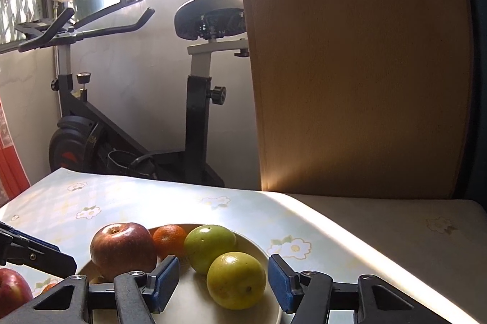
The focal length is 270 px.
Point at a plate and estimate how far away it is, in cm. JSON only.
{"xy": [191, 311], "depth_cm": 21.0}
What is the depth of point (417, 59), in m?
0.235
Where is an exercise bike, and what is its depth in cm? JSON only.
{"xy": [87, 141], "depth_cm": 88.7}
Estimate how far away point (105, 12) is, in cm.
102.3
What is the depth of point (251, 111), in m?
0.961
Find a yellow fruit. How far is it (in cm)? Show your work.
Position in the image: (236, 278)
Edges: (236, 251), (236, 309)
Size in the image = 309 − 251 = 58 px
Real size ≈ 4.4 cm
Depth = focal length × real size / size in the image = 270 × 4.4 / 58 = 20.5 cm
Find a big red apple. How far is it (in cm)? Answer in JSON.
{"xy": [121, 248], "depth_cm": 21.4}
